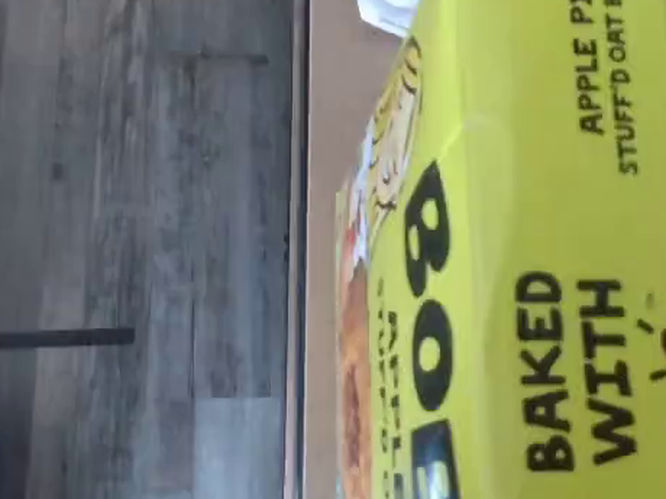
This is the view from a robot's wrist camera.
1. Checking: how far is point (637,138) from my camera right now?
Looking through the camera, point (637,138) is about 135mm away.
2. Please estimate how far point (329,99) lies from point (608,384).
The direct distance between point (329,99) and point (608,384) works out to 194mm.
3. Looking at this photo, what's the depth of point (329,99)?
Judging by eye, point (329,99) is 300mm from the camera.
4. What is the distance between the camera and point (190,145)?
In this image, the depth of point (190,145) is roughly 1066mm.
5. Give the depth of point (5,104) relative to the camera.
From the viewpoint of this photo, point (5,104) is 1065mm away.
